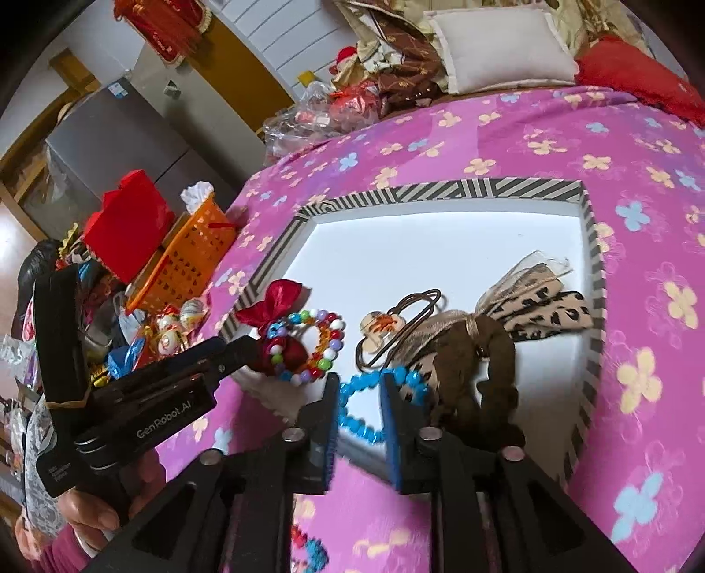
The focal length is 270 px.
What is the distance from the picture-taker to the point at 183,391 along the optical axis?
10.7cm

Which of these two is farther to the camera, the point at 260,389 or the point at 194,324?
the point at 194,324

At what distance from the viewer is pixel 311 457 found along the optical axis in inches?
2.85

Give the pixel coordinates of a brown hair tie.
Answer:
(396,326)

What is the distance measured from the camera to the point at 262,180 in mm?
691

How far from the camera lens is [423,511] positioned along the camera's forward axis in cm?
12.4

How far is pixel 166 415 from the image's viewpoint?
0.319 feet

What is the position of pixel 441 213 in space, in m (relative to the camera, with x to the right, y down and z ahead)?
(0.084, -0.097, 0.242)

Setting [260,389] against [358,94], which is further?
[358,94]

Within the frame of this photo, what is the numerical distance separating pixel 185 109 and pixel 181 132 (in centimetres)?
19.8

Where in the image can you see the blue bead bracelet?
(365, 410)

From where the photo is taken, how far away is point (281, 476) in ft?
0.194

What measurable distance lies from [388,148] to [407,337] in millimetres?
391

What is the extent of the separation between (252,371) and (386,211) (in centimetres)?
21.9

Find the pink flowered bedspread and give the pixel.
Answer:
(638, 132)

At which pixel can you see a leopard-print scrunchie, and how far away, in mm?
(542, 311), 125 mm

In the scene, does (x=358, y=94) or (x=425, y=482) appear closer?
(x=425, y=482)

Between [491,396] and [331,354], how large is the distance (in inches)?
5.13

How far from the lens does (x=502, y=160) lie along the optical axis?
24.9cm

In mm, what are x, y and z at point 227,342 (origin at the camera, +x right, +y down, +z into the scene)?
(-147, 33, 290)

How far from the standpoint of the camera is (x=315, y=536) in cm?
14.2
